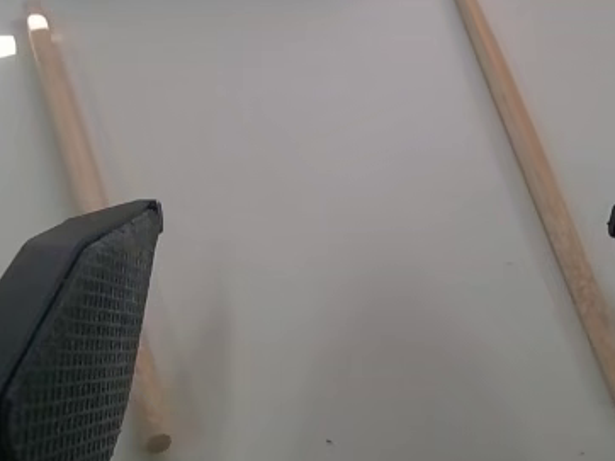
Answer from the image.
Which lies at a shorter distance from the camera: pixel x=561, y=133 or pixel x=597, y=444? Answer in a sentence.
Answer:
Between pixel x=561, y=133 and pixel x=597, y=444, the one more in the foreground is pixel x=597, y=444.
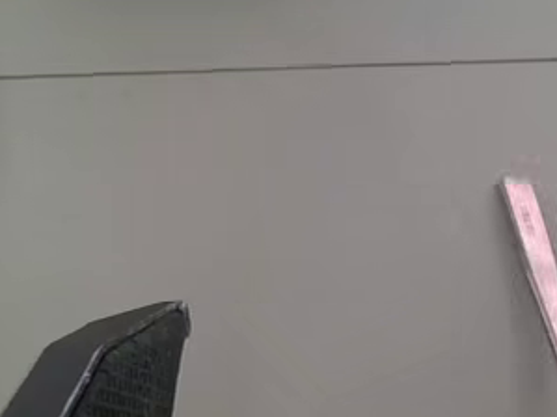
Which lies at a shorter distance from the camera: pixel x=429, y=287 or pixel x=544, y=71? Answer in a sentence.
Answer:
Between pixel x=429, y=287 and pixel x=544, y=71, the one more in the foreground is pixel x=429, y=287.
